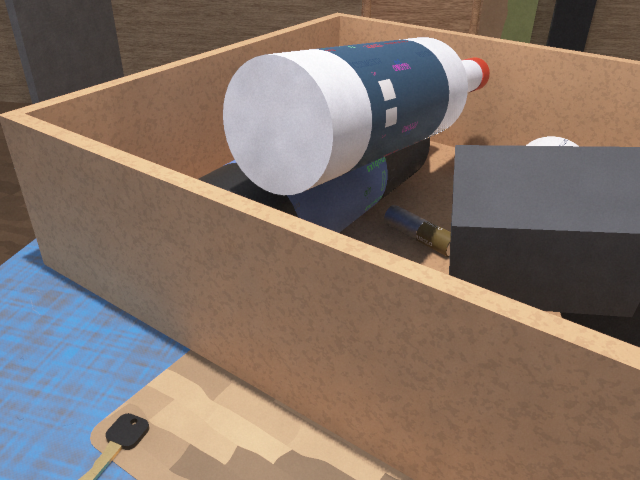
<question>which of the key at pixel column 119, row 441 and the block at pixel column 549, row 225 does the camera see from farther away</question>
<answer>The key</answer>
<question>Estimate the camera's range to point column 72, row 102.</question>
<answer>40.4 centimeters</answer>
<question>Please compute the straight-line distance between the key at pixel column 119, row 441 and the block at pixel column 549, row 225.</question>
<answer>24.1 centimeters</answer>
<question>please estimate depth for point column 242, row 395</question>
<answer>33.4 centimeters</answer>
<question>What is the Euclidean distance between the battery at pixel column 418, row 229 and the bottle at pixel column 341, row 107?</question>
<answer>18.4 centimeters</answer>
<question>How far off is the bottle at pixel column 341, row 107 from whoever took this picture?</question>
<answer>29.7 centimeters</answer>
